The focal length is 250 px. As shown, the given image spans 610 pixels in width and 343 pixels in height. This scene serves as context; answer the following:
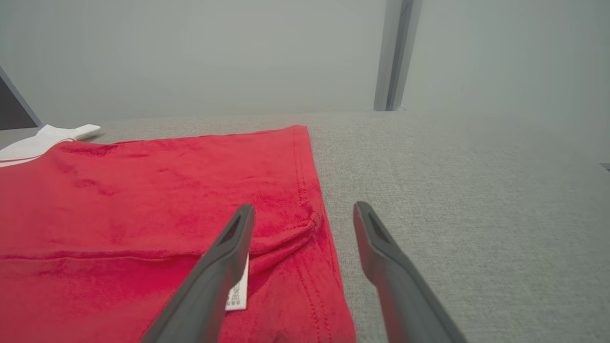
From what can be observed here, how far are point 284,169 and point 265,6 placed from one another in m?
0.440

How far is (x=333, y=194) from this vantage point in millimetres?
198

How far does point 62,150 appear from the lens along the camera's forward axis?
262 millimetres

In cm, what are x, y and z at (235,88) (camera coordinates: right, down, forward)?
(-16.9, -20.2, 61.0)

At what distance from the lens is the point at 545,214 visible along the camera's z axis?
0.178 meters

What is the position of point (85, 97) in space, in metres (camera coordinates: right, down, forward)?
(-0.576, -0.195, 0.632)

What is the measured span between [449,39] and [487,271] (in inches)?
21.71

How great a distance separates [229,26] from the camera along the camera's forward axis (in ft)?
1.749

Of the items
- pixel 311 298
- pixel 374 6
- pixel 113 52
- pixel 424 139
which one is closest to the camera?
pixel 311 298

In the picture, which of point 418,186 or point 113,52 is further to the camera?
point 113,52

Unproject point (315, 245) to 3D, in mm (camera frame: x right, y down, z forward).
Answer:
(6, 48, 157)

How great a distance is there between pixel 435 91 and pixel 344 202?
1.778 ft

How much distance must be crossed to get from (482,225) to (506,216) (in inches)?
0.94

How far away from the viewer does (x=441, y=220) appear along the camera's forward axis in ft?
0.572

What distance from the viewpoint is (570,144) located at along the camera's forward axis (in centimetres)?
26.0

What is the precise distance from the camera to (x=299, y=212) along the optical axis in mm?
178

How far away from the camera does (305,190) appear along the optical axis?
197 millimetres

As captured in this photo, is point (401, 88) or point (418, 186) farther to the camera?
point (401, 88)

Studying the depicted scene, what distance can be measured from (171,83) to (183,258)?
59.2cm

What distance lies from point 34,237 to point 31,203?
0.171ft

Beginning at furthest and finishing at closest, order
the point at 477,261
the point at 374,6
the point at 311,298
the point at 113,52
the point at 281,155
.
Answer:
the point at 113,52
the point at 374,6
the point at 281,155
the point at 477,261
the point at 311,298

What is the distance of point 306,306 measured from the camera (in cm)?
12.3

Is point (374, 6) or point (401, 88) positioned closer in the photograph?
point (374, 6)
